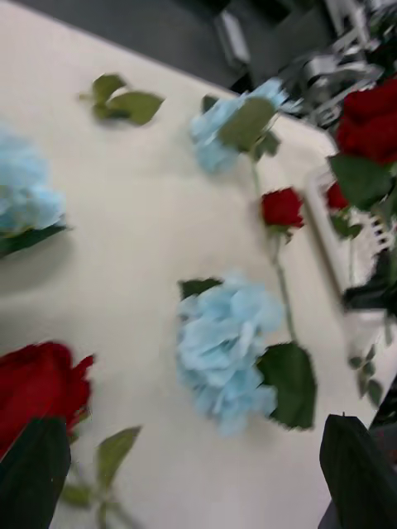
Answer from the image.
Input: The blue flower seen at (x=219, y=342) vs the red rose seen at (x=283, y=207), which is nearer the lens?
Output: The blue flower
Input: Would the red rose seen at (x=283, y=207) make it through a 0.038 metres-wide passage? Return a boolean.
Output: False
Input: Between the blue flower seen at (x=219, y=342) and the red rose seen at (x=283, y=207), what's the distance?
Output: Roughly 29.8 centimetres
